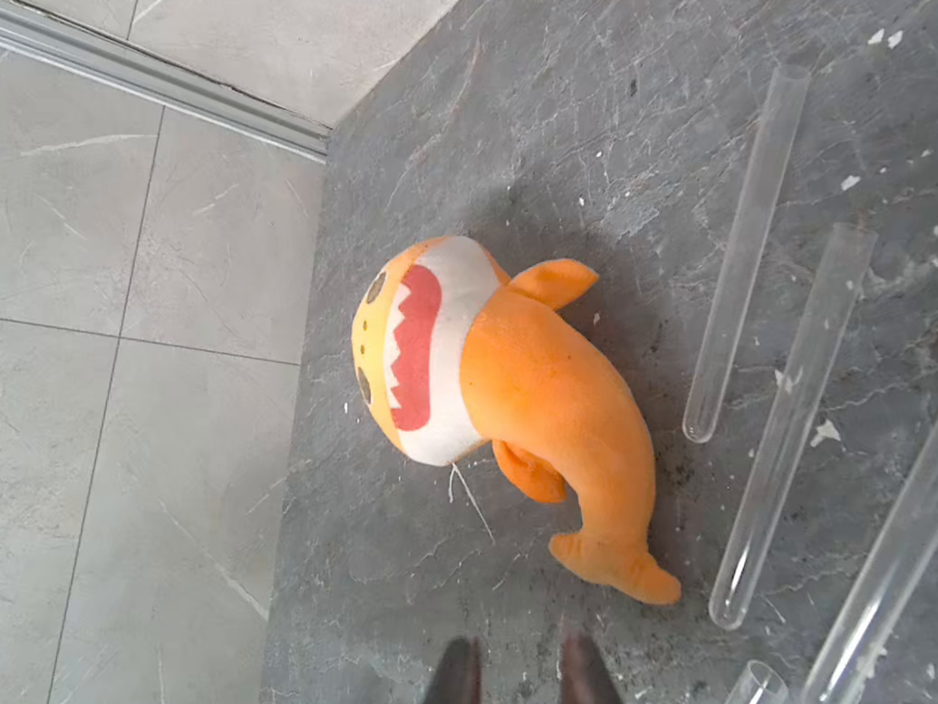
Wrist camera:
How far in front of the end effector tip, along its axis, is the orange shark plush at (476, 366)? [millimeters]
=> 185 mm
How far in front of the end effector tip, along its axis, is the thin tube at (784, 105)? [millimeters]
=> 206 mm
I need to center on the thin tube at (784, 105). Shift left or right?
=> right
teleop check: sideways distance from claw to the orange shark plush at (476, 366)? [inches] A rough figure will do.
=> left by 1 in
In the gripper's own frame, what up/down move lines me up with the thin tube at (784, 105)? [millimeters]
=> up by 48 mm
